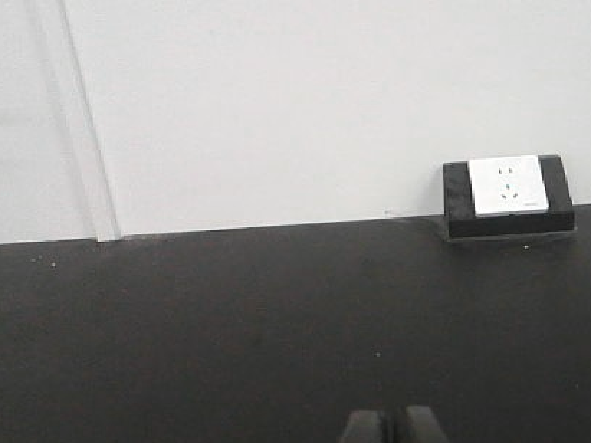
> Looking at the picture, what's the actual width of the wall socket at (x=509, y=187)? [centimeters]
8 cm, roughly.
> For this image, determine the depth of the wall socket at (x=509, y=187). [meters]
Somewhere near 0.84 m.
